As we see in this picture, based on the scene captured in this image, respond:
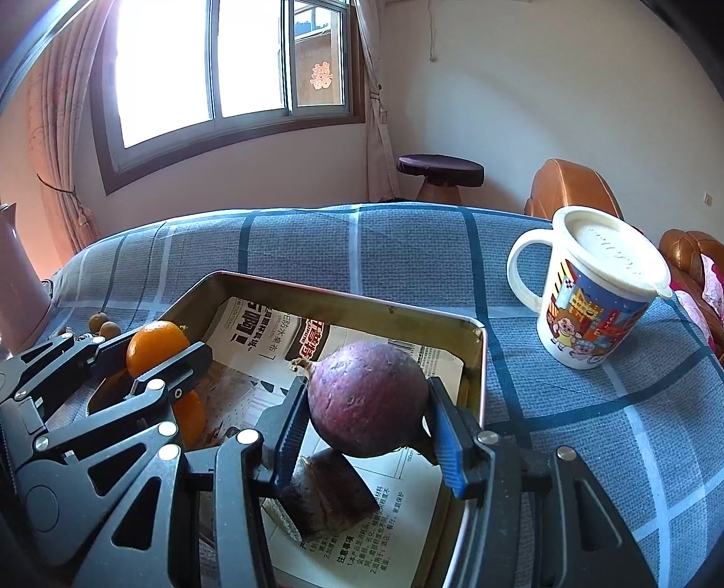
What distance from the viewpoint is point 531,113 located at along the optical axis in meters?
1.387

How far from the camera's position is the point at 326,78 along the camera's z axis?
1.446 metres

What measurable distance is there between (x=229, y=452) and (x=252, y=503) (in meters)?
0.019

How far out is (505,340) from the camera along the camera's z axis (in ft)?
0.643

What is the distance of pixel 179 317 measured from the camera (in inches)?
6.65

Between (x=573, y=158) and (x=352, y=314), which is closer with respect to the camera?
(x=352, y=314)

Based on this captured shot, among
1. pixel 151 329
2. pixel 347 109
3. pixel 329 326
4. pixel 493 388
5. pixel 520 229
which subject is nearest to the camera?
pixel 151 329

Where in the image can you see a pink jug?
(16, 281)

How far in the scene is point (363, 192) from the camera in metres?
2.147

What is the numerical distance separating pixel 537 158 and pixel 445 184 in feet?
2.799

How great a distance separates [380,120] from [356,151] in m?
0.326

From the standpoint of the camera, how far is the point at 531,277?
0.692ft

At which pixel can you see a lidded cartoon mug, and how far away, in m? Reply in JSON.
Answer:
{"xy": [597, 290], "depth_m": 0.119}

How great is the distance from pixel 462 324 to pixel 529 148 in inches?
88.13

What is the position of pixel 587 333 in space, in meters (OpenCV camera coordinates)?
(0.148, 0.014, 0.141)

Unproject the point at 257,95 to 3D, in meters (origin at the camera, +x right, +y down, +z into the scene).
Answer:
(-0.604, -1.217, 1.127)

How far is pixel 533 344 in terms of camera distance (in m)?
0.192

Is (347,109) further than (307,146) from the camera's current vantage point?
Yes

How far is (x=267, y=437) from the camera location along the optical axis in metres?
0.075

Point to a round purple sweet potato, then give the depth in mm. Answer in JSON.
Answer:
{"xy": [368, 398], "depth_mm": 89}
